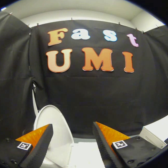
distance camera the point at column 48, row 79
No need to be exact.
Answer: 116cm
Estimate depth: the point at column 30, row 84. No need to be exact.
Answer: 108cm
Can you tell how far the point at column 132, row 100 is from the camera? No need to be exact.
Answer: 113cm
